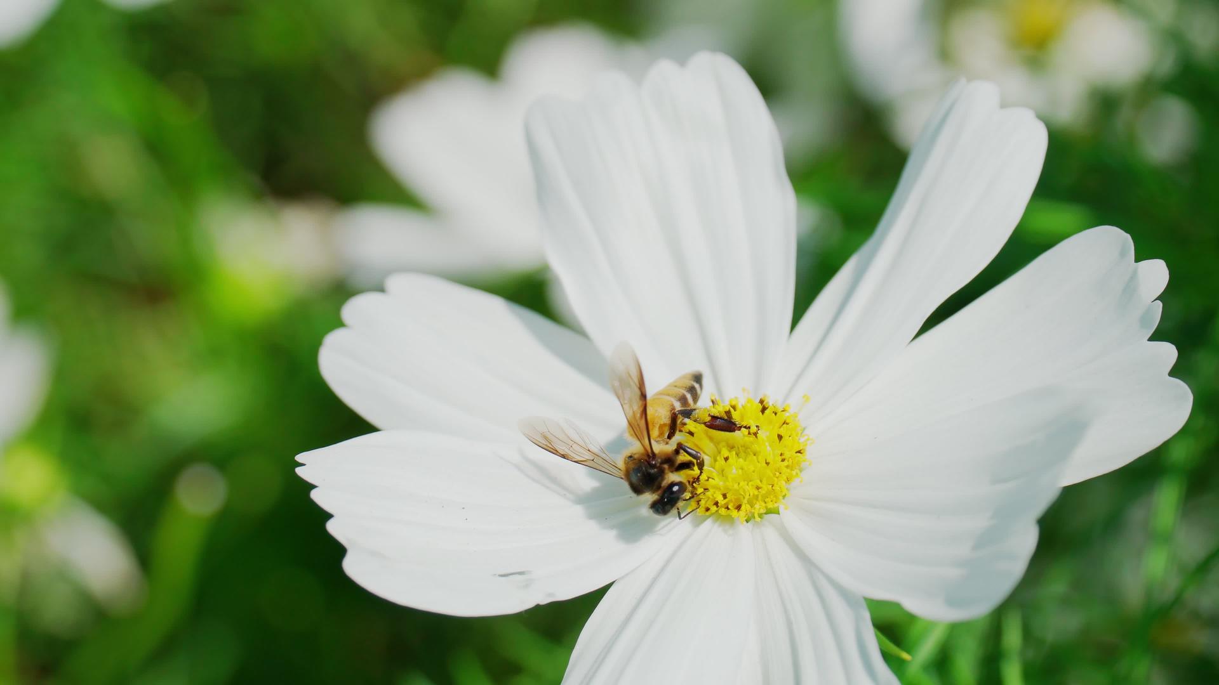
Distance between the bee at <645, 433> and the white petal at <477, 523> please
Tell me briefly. The distance of the bee at <645, 433> from the white petal at <477, 523> is about 1.7cm.
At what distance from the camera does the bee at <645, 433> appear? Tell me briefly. The bee at <645, 433> appears at a camera distance of 14.9cm.
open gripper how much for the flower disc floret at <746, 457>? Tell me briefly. The flower disc floret at <746, 457> is approximately 1.1cm in width.
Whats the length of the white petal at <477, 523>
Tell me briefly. At its longest, the white petal at <477, 523> measures roughly 3.1cm.
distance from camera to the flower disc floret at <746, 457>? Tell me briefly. The flower disc floret at <746, 457> lies at roughly 15.0cm from the camera.
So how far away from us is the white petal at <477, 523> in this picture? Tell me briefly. Looking through the camera, the white petal at <477, 523> is about 14.4cm away.
